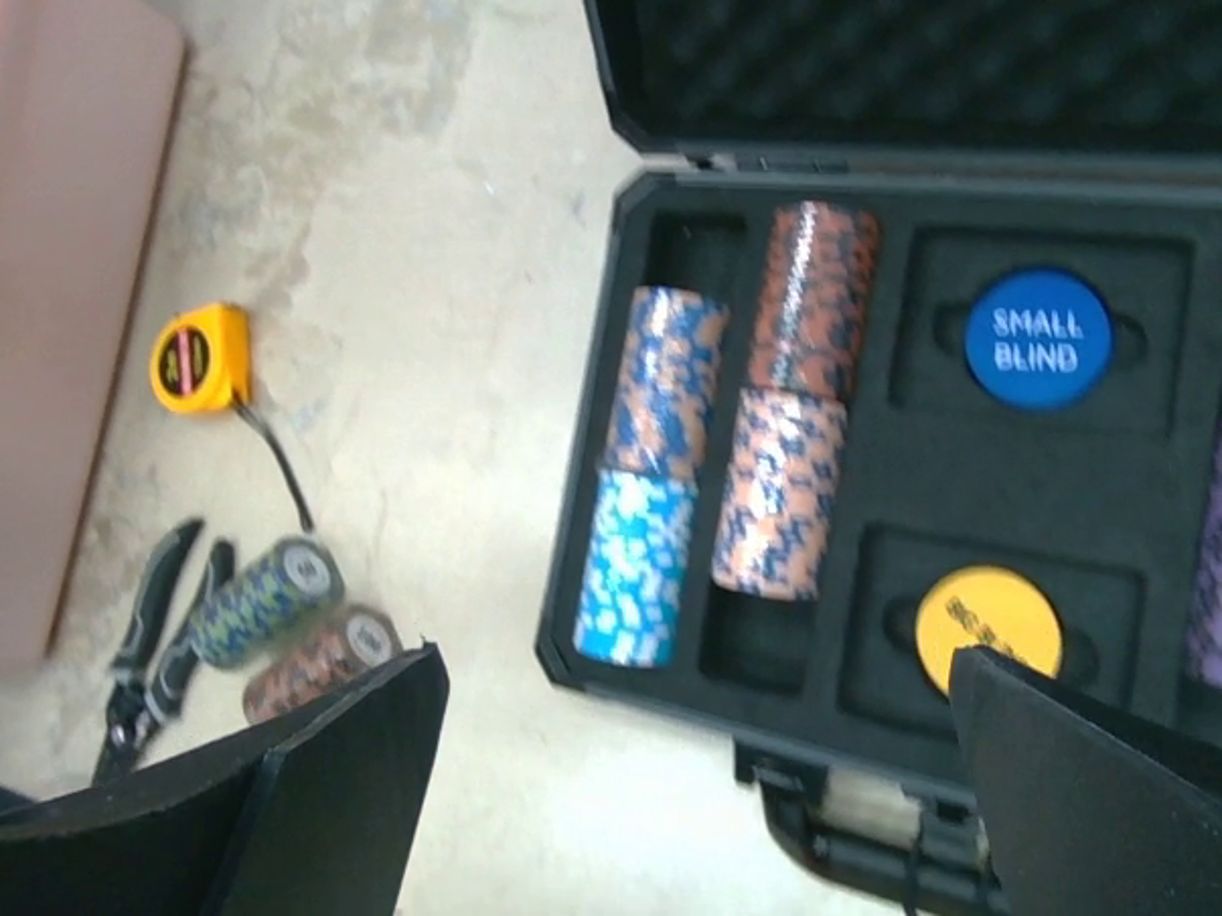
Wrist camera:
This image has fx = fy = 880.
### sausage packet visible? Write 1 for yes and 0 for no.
0

### Give the pixel coordinates of a yellow disc.
column 983, row 623

### Where in the image do you see the blue disc, and how far from the camera (in meters)?
column 1036, row 337, 0.308 metres

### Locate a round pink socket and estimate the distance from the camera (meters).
There isn't a round pink socket in this view.

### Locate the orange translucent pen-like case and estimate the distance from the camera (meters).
This image doesn't seem to have an orange translucent pen-like case in it.

